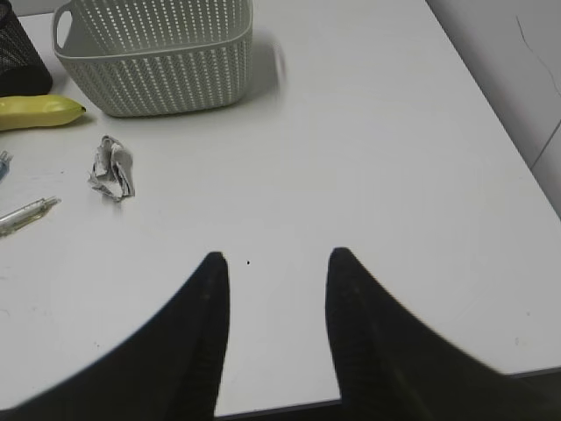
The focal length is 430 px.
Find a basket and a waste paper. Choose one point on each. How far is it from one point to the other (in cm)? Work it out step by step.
Basket: pixel (157, 60), depth ≈ 42.2 cm
Waste paper: pixel (112, 166), depth ≈ 43.1 cm
Difference in the image plane ≈ 11.2 cm
Depth difference = 43.1 - 42.2 = 0.9 cm
Distance = √(difference in the image plane² + depth difference²) = √(11.2² + 0.9²) = 11.2 cm
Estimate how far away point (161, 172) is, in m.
0.441
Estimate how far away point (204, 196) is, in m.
0.418
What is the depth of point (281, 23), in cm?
58.8
